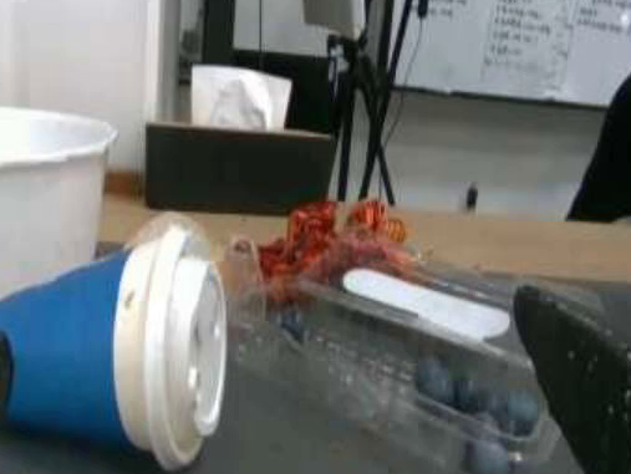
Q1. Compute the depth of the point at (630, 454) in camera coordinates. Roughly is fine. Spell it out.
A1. four inches

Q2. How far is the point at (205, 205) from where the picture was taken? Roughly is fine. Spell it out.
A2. twenty-eight inches

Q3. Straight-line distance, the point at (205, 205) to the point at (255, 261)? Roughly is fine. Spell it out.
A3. eleven inches

